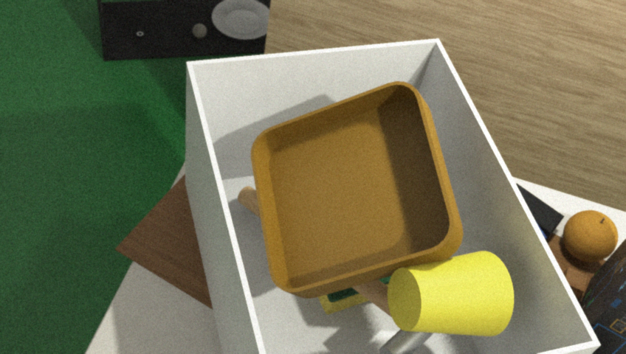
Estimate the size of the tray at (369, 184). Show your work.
Real span ≈ 20.4 cm
Edge pixels: (261, 216), (444, 163)
Span in pixels = √((444 − 261)² + (216 − 163)²) = 191 px
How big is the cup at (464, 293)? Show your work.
Real span ≈ 12.3 cm
Edge pixels: (387, 293), (513, 293)
Span in pixels = 513 − 387 = 126 px
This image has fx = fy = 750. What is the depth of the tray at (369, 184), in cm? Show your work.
Depth = focal length × real span ÷ span in pixels = 750 × 20.4 ÷ 191 = 80.1 cm
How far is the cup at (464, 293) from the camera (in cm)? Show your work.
Depth = focal length × real span ÷ span in pixels = 750 × 12.3 ÷ 126 = 73.2 cm
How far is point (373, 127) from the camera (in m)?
0.830
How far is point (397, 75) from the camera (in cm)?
92.1
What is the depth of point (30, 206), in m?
1.735
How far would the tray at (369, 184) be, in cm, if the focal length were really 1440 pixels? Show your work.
Depth = focal length × real span ÷ span in pixels = 1440 × 20.4 ÷ 191 = 153.8 cm
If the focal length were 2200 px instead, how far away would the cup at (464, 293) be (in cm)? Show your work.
Depth = focal length × real span ÷ span in pixels = 2200 × 12.3 ÷ 126 = 214.8 cm
